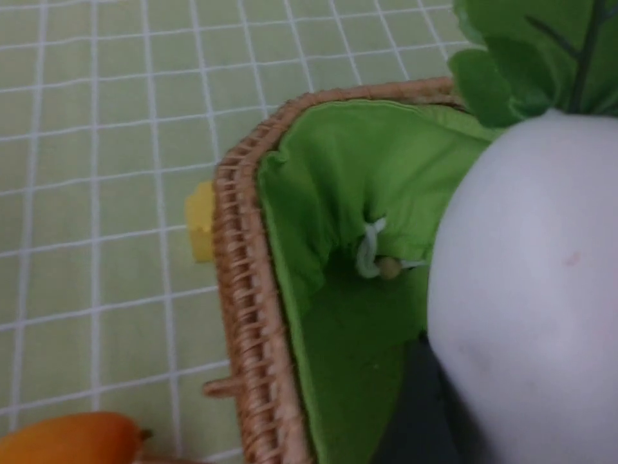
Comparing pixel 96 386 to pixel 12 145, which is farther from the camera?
pixel 12 145

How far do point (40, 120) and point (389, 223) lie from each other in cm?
29.8

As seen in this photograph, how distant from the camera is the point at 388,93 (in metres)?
0.28

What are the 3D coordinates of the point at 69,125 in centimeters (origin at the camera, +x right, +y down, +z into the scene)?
(-18.2, -8.1, 46.3)

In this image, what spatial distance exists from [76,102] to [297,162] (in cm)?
27.9

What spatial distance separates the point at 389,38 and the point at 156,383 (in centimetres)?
37.7

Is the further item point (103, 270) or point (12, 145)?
point (12, 145)

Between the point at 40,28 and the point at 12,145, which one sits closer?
the point at 12,145

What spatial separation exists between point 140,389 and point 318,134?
0.17 meters

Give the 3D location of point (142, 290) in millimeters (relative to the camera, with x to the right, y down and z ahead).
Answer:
(-102, 36, 366)

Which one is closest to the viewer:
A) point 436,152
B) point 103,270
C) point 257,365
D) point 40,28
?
point 257,365

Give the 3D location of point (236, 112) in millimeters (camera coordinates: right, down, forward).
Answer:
(-58, -96, 478)

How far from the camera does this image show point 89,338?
1.132 ft

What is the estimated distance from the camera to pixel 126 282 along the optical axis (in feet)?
1.21

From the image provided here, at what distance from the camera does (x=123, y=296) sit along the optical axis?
1.191 ft

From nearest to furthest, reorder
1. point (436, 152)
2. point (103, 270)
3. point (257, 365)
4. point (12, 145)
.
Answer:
point (257, 365) → point (436, 152) → point (103, 270) → point (12, 145)

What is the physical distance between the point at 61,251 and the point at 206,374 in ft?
0.44

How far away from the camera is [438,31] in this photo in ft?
1.82

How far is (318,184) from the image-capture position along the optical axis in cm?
28.9

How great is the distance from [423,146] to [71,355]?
0.23 meters

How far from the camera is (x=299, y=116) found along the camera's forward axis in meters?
0.27

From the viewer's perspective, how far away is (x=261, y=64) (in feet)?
1.70

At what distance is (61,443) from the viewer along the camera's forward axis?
0.25m
